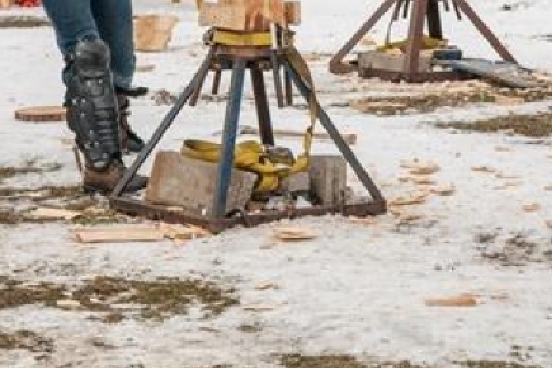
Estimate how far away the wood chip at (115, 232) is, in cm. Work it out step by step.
Opposite edges: (75, 235), (164, 232)
Actual size ≈ 35.1 cm
Size in pixels = √((164 − 75)² + (235 − 232)²) = 89 px
Focal length ≈ 1820 px
Distance from the camera = focal length × actual size / size in pixels = 1820 × 35.1 / 89 = 717.8 cm
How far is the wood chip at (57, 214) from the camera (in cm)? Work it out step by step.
Opposite edges: (30, 212), (80, 215)
Actual size ≈ 21.2 cm
Size in pixels = √((80 − 30)² + (215 − 212)²) = 50 px
Distance from the camera = focal length × actual size / size in pixels = 1820 × 21.2 / 50 = 771.7 cm
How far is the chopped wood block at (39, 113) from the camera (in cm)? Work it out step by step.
Opposite edges: (13, 115), (65, 113)
Actual size ≈ 29.3 cm
Size in pixels = √((65 − 13)² + (115 − 113)²) = 52 px
Distance from the camera = focal length × actual size / size in pixels = 1820 × 29.3 / 52 = 1025.5 cm
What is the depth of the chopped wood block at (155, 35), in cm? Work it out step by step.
Opposite edges: (133, 23), (176, 23)
Actual size ≈ 32.0 cm
Size in pixels = 176 − 133 = 43 px
Distance from the camera = focal length × actual size / size in pixels = 1820 × 32.0 / 43 = 1354.4 cm
